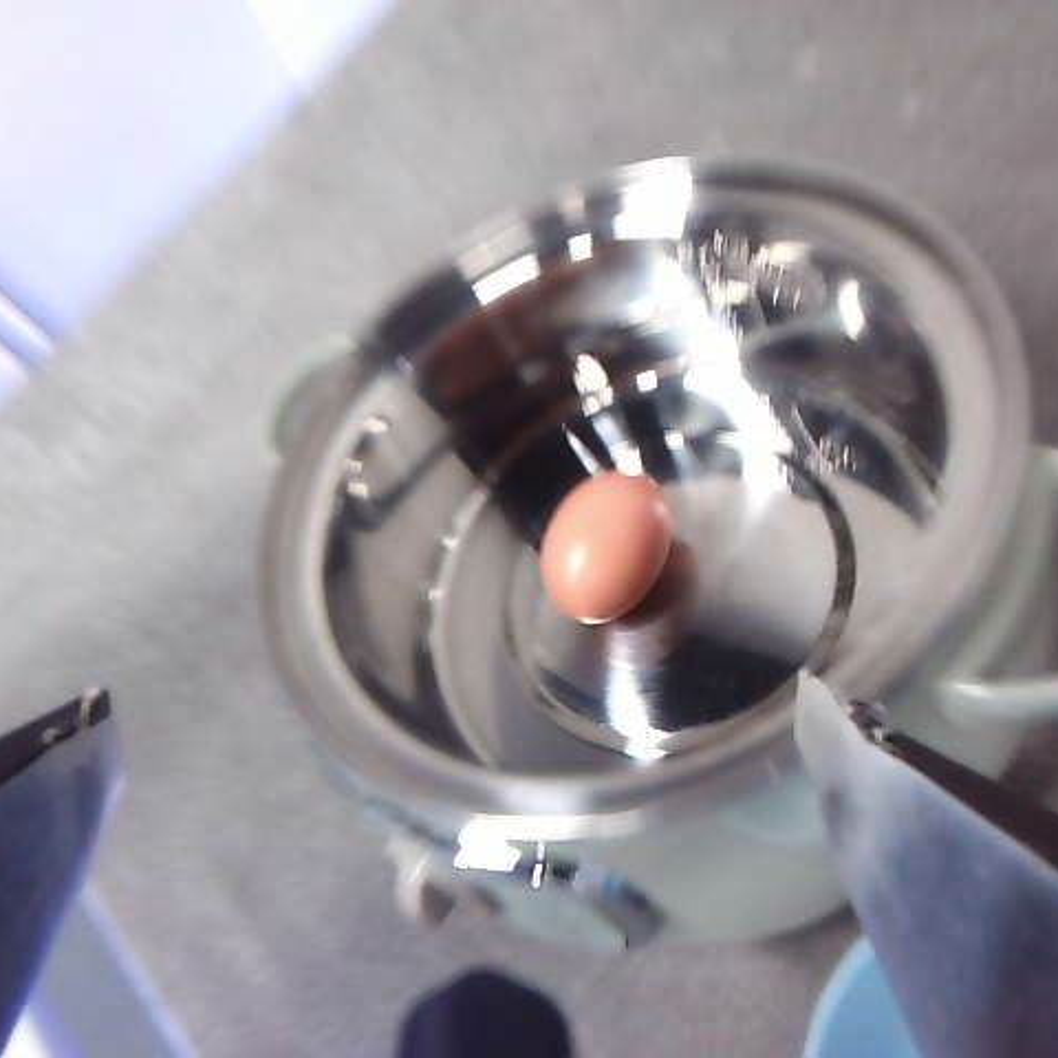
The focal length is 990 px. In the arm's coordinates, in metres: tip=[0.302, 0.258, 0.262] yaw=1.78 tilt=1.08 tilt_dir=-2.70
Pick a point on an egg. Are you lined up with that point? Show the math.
Egg: at (607, 547)
Where the gripper would land if lowered vertically: below the picture
Offset right in the picture: about -0.016 m
Offset up in the picture: about 0.141 m
Picture right, in the arm's axes = (cos(yaw), sin(yaw)) = (cos(1.78), sin(1.78)) = (-0.208, 0.978)
Picture up, in the arm's axes = (-sin(yaw), cos(yaw)) = (-0.978, -0.208)
Move = offset right * picture right + offset up * picture up = -0.016 * (-0.208, 0.978) + 0.141 * (-0.978, -0.208) = (-0.135, -0.045) m
Goal = tip + move = (0.302, 0.258) + (-0.135, -0.045) = (0.167, 0.213) m
Distance to move = sqrt((-0.135)^2 + (-0.045)^2) = 0.142 m
Lined up (within 0.02 m)? 0.142 >= 0.02, so no
